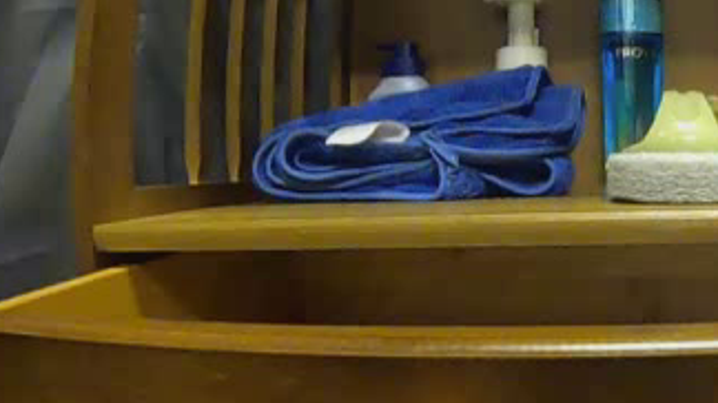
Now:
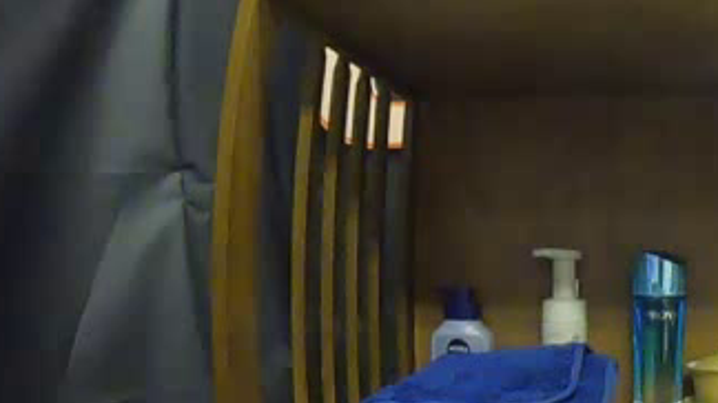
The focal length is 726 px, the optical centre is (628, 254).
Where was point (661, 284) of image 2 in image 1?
[635, 19]
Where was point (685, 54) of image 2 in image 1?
out of view
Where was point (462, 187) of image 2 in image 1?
out of view
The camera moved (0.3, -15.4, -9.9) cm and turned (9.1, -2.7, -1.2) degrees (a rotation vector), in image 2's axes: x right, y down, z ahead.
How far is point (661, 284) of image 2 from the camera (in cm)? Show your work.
In image 1: (635, 19)
Lens distortion: too large to triangulate
Estimated depth ≈ 69.5 cm
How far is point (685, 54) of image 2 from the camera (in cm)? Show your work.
In image 1: out of view, so can't triangulate
Estimated depth ≈ 62.2 cm
